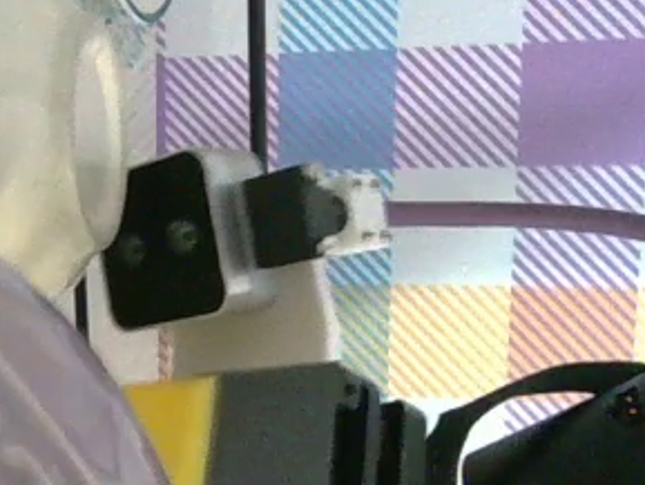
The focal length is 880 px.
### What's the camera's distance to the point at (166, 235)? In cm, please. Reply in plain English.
I'd estimate 21.3 cm.

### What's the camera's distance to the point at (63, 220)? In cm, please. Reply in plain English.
I'd estimate 16.7 cm.

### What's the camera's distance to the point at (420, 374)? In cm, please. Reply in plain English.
I'd estimate 69.7 cm.

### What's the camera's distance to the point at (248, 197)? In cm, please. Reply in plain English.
I'd estimate 21.0 cm.

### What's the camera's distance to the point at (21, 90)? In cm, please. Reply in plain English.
I'd estimate 15.5 cm.

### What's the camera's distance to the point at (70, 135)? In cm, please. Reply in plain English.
I'd estimate 16.6 cm.

